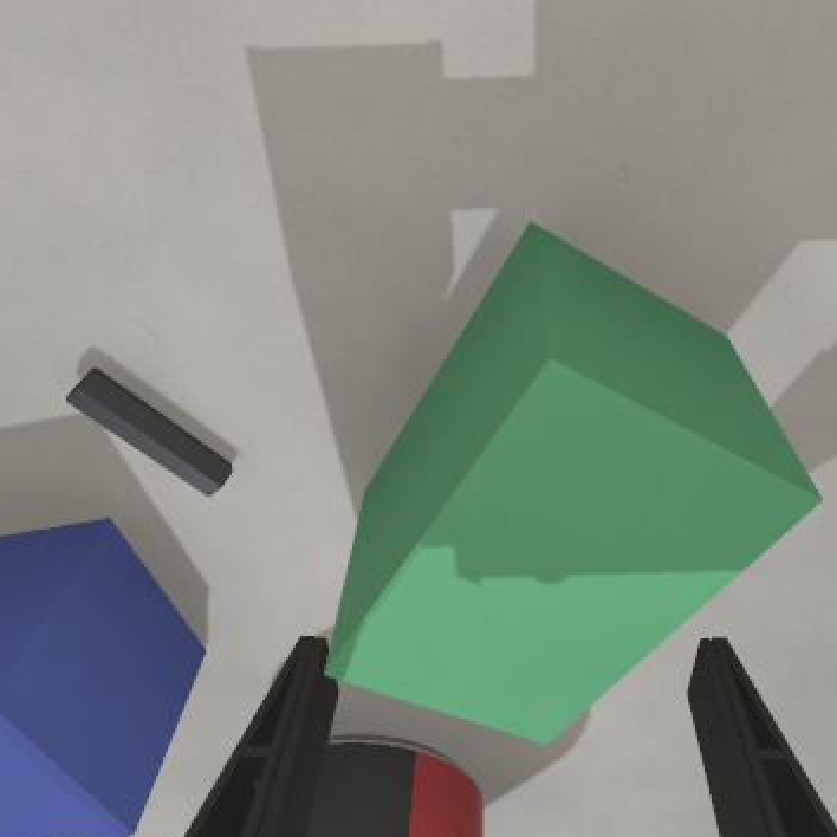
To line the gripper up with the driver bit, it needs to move 7 cm to the left.
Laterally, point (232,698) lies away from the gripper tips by 8 cm to the left.
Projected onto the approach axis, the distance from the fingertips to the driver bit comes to 2 cm.
